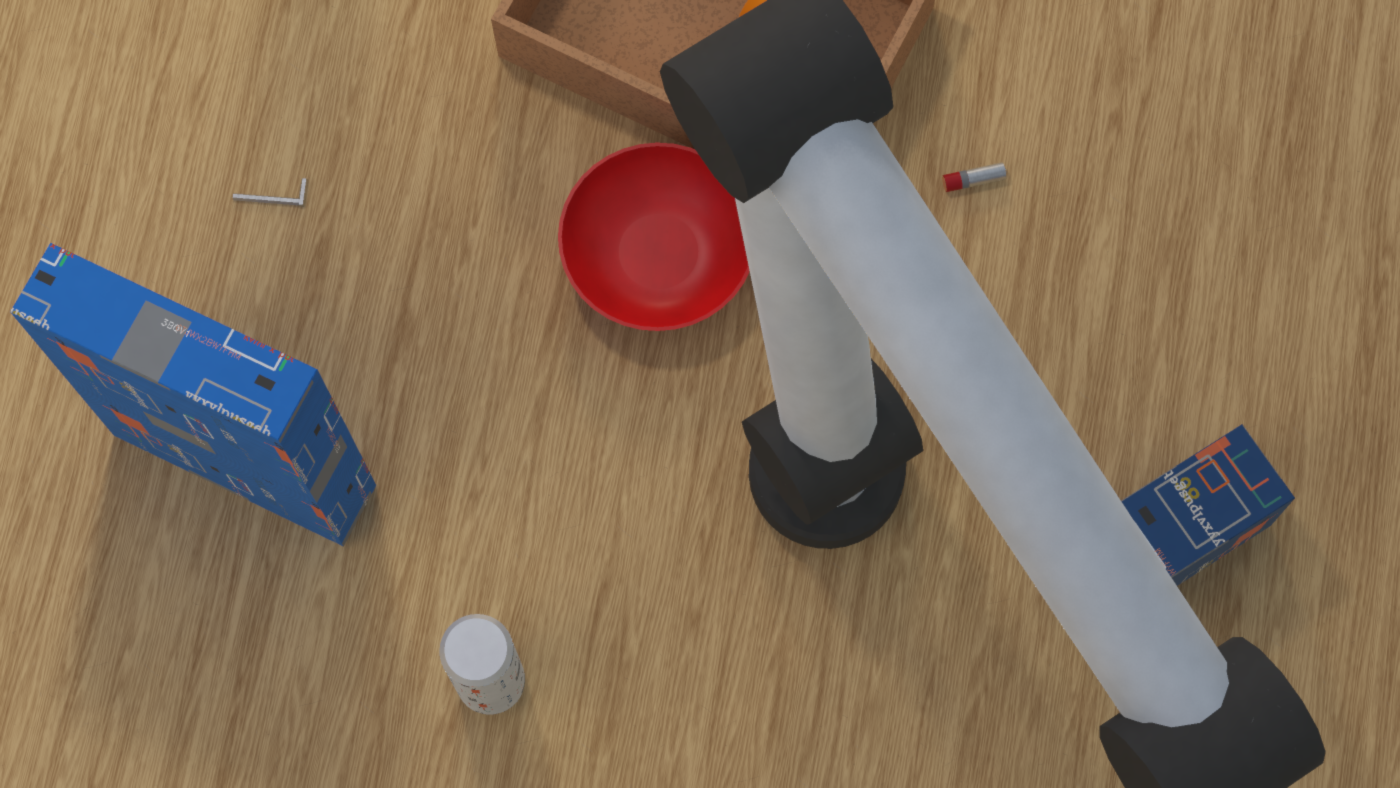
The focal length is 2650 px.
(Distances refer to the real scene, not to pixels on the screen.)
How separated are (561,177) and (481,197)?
0.067 metres

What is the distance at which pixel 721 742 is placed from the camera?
2.022 meters

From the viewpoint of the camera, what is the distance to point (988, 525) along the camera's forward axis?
6.784 feet

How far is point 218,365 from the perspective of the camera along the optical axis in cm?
177.2

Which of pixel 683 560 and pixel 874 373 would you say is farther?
pixel 683 560

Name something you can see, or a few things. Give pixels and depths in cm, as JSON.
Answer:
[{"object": "bowl", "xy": [652, 238], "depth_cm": 213.0}, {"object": "hex key", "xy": [277, 199], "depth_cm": 214.0}]

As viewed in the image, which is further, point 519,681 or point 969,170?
point 969,170

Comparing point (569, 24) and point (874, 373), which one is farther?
point (569, 24)

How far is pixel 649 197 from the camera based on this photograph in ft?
7.012

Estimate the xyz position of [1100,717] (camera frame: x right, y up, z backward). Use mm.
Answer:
(306, -247, -2026)

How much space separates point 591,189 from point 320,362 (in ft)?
0.839

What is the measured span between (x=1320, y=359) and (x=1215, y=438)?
0.108 meters

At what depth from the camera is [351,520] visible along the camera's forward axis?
80.78 inches

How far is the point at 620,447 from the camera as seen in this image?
2.087 meters

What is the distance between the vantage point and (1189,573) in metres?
2.020

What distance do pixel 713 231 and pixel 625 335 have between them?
11.0 cm

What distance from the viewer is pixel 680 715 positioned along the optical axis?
2028mm

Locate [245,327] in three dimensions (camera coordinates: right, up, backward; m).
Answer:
(-0.362, 0.053, -2.116)
